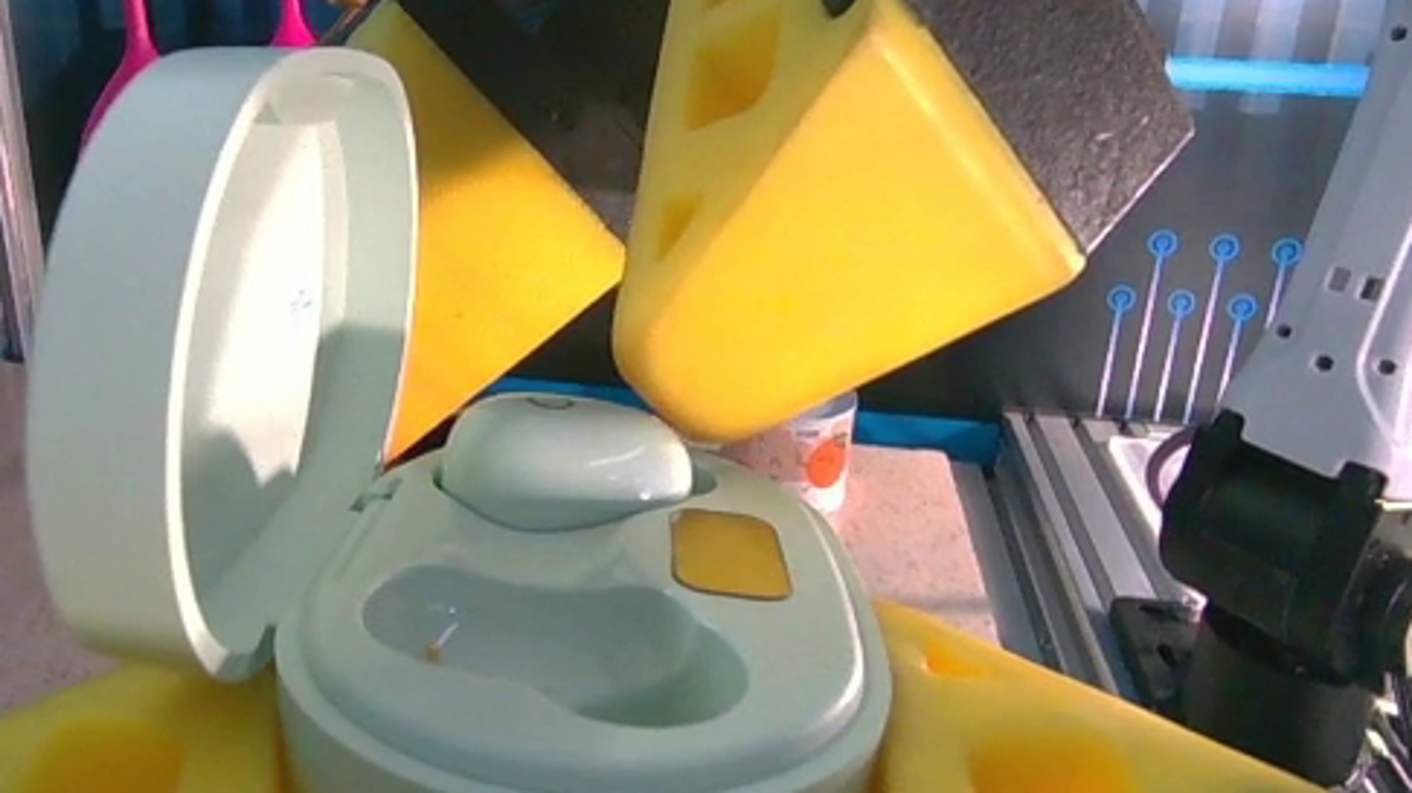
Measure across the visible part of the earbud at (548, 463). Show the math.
True size ≈ 2.1 cm
Opposite edges: (440, 463), (690, 463)
Apparent size = 690 - 440 = 250 px
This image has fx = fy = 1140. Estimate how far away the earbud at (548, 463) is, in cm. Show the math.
Depth = focal length * true size / apparent size = 1140 * 2.1 / 250 = 9.6 cm
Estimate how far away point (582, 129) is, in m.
0.183
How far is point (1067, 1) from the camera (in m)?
0.106
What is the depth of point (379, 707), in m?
0.060
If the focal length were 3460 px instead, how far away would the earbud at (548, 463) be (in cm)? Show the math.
Depth = focal length * true size / apparent size = 3460 * 2.1 / 250 = 29.1 cm
